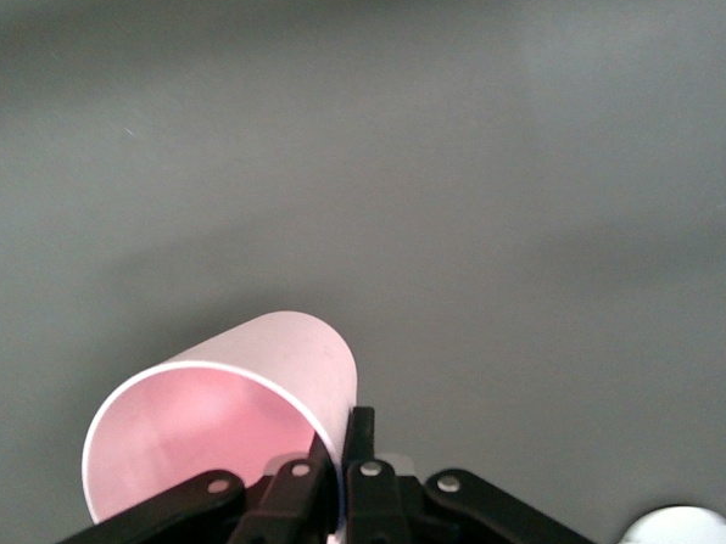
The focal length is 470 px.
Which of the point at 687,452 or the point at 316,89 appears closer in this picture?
the point at 316,89

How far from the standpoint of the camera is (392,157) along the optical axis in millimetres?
540

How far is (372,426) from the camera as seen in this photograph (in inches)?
5.84

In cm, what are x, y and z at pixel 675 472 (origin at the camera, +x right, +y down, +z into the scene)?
(43.5, 28.0, 64.2)

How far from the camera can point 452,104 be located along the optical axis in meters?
0.521

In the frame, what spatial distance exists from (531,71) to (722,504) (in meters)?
0.654

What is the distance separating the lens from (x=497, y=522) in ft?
0.315

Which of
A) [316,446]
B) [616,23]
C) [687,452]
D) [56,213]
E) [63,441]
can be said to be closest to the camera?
[316,446]

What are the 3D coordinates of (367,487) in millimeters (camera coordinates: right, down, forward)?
(1, 51, 112)

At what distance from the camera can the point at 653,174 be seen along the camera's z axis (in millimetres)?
532

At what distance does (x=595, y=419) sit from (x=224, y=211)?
55.2 centimetres

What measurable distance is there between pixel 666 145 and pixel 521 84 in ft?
0.590

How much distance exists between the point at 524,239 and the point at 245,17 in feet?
1.310

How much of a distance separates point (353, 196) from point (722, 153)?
0.420m

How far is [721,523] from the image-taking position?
0.643 meters

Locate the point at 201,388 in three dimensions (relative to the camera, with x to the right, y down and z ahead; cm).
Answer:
(-6.3, 4.6, 18.4)

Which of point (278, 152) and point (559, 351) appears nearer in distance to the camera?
point (278, 152)

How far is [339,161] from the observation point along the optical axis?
0.545 metres

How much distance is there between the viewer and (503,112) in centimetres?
52.1

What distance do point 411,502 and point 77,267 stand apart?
2.014ft

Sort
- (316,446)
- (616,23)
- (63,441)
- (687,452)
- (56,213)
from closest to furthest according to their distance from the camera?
(316,446) < (616,23) < (56,213) < (687,452) < (63,441)

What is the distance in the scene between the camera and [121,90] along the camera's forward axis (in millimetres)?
533

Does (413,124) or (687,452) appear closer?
(413,124)
